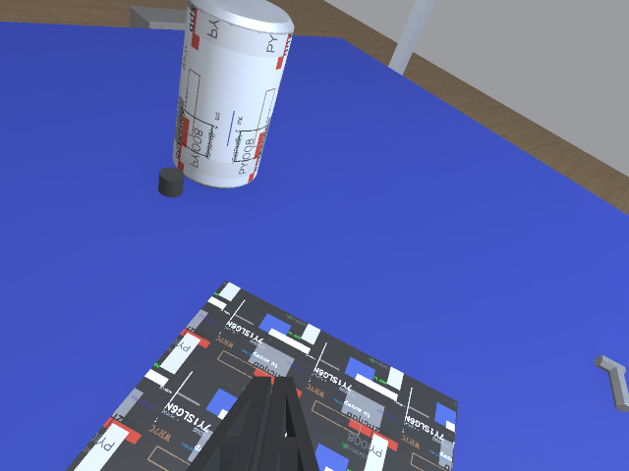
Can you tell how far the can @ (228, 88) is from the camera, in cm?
Roughly 25.7 cm from the viewpoint.
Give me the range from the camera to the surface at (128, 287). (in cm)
I'd estimate 22.4 cm.
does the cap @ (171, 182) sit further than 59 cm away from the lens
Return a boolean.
False
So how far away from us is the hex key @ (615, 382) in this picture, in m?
0.278 m, roughly.
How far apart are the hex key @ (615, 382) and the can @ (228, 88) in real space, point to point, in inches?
Straight line: 12.6 in.
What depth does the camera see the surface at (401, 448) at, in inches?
Around 7.5 in.
